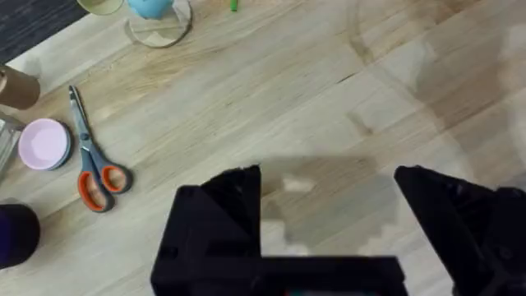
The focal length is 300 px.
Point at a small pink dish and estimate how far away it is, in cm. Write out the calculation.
Position in the image: (44, 142)
Opposite edges: (18, 144), (70, 144)
Size in pixels = 70 − 18 = 52 px
Real size ≈ 8.4 cm
Depth = focal length × real size ÷ size in pixels = 300 × 8.4 ÷ 52 = 48.5 cm
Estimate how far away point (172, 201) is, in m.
0.442
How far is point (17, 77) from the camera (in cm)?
45.7
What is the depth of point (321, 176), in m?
0.423
